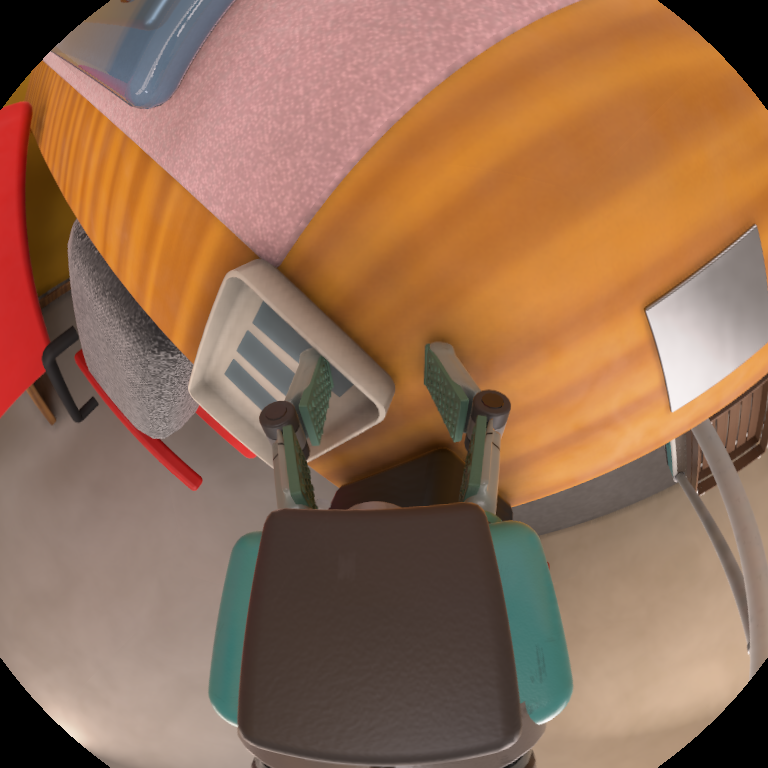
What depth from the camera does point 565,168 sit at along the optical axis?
7.2cm

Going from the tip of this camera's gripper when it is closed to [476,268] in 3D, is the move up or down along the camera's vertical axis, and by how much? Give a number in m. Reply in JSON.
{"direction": "up", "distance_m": 0.047}

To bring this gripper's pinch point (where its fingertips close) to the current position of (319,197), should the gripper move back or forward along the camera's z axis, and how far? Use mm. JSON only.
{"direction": "back", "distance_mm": 31}

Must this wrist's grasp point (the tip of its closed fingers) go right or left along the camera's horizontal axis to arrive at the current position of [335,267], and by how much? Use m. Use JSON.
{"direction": "left", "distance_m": 0.023}

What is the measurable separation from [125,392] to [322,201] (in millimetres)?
516

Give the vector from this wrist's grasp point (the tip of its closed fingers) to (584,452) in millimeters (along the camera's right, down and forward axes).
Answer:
(133, 48, 15)

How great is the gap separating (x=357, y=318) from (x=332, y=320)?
1.5 cm

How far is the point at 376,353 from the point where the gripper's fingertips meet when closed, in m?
0.02

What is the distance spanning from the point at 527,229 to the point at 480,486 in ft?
0.32

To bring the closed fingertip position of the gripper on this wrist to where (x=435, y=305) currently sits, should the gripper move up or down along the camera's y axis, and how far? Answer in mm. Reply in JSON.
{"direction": "up", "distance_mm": 33}

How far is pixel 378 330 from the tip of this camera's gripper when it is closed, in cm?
2.6

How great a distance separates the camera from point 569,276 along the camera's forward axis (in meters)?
0.10

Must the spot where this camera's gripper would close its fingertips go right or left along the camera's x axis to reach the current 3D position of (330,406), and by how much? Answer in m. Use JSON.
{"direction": "left", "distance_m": 0.034}

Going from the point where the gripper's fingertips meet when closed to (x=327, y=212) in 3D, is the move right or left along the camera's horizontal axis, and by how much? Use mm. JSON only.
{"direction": "left", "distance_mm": 25}

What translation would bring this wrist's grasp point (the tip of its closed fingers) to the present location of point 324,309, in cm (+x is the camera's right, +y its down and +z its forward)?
(-3.1, -3.7, 0.9)

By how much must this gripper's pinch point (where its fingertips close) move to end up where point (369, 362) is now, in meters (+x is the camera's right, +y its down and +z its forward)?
(-0.007, -0.008, 0.012)

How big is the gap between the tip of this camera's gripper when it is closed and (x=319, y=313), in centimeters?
4.6

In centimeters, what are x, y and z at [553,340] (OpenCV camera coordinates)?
(8.1, -2.1, 11.8)

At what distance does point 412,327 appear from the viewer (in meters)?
0.14

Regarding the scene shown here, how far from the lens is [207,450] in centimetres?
110.9
